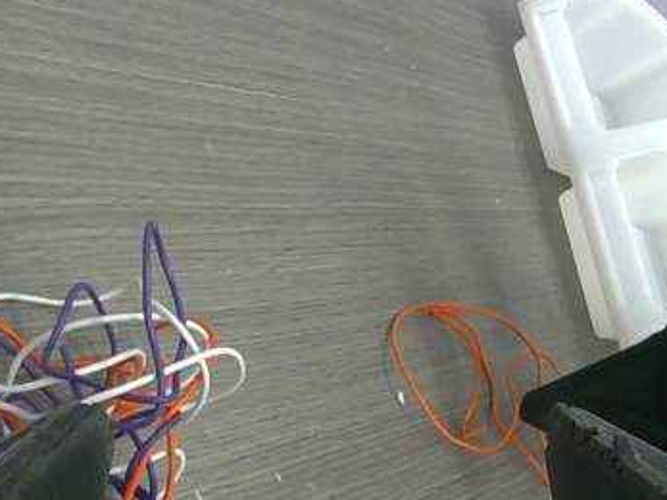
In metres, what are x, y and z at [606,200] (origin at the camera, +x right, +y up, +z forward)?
(0.166, 0.029, 0.461)

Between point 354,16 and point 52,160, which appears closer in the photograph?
point 52,160

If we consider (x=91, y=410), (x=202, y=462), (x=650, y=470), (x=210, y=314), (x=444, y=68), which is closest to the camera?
(x=650, y=470)

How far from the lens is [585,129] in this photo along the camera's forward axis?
0.479 meters

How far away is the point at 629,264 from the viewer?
445 millimetres

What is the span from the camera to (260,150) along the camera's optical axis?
1.049ft

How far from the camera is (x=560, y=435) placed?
137 millimetres

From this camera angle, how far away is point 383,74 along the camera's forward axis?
0.413 metres

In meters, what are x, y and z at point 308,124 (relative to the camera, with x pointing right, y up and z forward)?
(-0.011, 0.056, 0.350)

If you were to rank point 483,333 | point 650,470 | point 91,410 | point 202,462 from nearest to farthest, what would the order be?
point 650,470
point 91,410
point 202,462
point 483,333

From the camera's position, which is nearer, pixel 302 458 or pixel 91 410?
pixel 91 410

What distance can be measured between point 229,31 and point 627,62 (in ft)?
1.215

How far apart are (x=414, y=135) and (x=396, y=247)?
0.259 ft

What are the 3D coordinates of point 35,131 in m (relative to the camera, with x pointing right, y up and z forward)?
(-0.095, 0.037, 0.248)

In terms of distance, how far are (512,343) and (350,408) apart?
137 mm

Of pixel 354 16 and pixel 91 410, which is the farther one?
pixel 354 16

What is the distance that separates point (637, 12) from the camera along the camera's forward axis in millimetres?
536

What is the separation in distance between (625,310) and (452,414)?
0.156 m

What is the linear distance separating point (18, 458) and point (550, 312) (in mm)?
375

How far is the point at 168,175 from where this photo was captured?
279 millimetres

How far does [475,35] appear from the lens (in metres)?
0.514

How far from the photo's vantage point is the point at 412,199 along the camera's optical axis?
0.385 meters

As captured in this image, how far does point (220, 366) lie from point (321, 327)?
5.6cm
